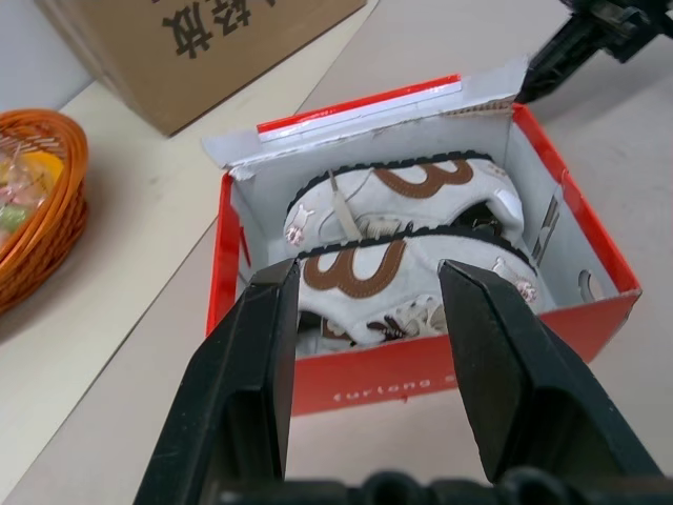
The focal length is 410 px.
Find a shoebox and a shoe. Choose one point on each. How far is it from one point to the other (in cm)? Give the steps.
Shoebox: pixel (452, 113), depth ≈ 25.2 cm
Shoe: pixel (359, 202), depth ≈ 24.7 cm
Difference in the image plane ≈ 8.1 cm
Depth difference = 25.2 - 24.7 = 0.5 cm
Total distance = √(difference in the image plane² + depth difference²) = √(8.1² + 0.5²) = 8.1 cm
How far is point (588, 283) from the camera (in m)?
0.20
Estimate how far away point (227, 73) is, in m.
0.48
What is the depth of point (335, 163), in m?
0.27
